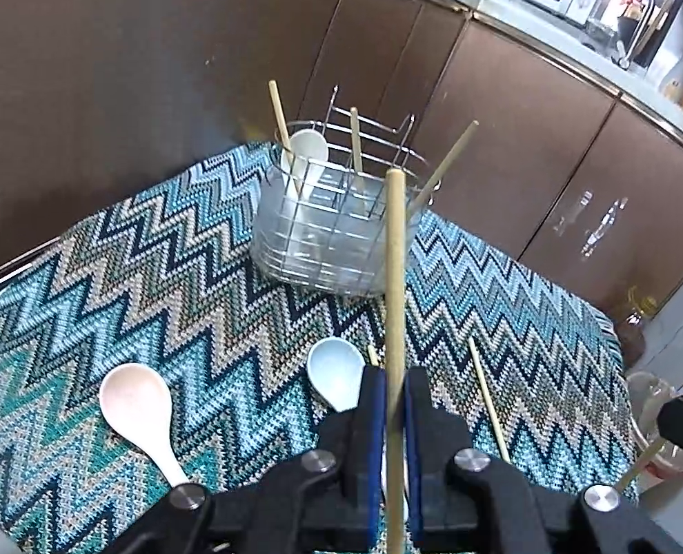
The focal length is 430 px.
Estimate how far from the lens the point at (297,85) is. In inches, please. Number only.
23.4

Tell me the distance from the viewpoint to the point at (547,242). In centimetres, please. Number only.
110.7

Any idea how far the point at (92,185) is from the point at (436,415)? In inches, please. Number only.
17.2

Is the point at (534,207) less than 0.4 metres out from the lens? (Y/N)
N.

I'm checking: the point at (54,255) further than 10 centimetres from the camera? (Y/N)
Y.

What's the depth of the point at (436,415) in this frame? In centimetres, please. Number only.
9.7

